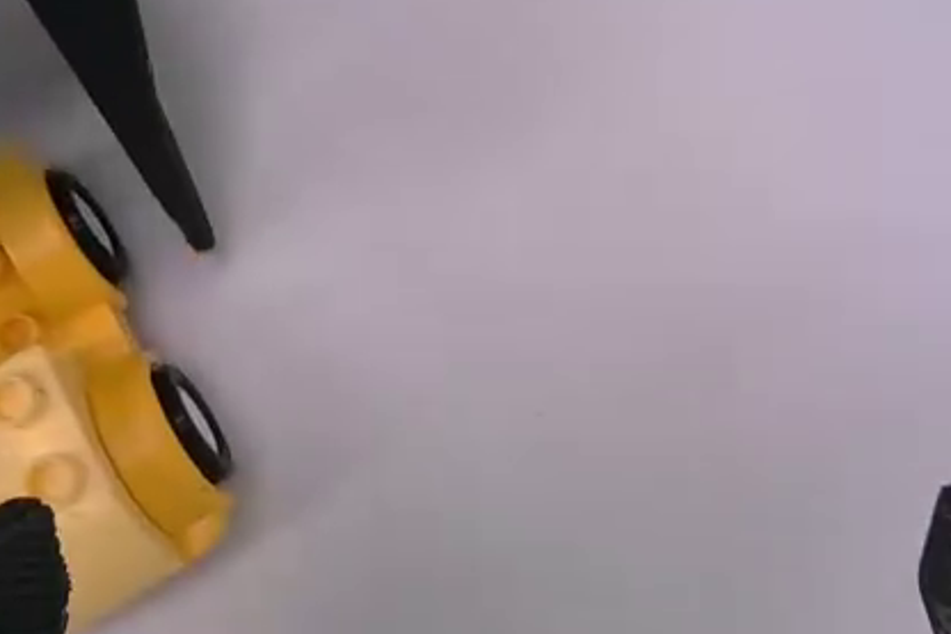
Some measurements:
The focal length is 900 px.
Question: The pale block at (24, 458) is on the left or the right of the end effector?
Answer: left

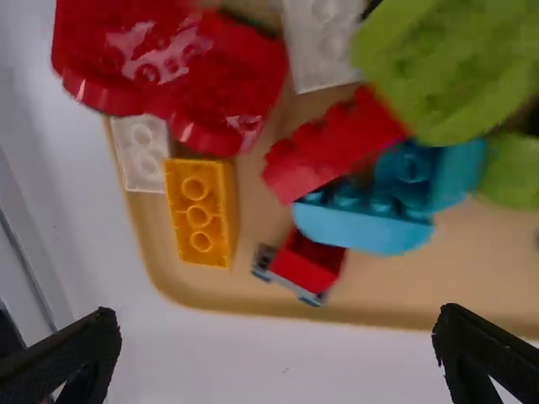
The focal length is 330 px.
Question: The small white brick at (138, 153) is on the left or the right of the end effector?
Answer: left

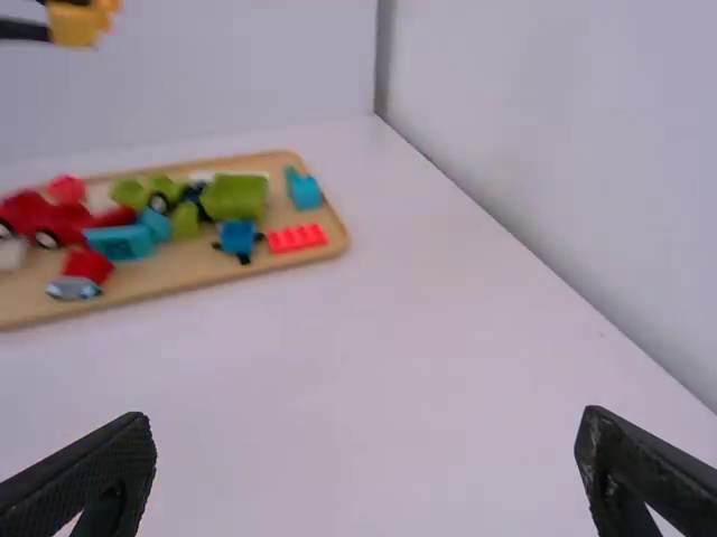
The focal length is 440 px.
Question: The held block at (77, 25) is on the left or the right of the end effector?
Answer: left

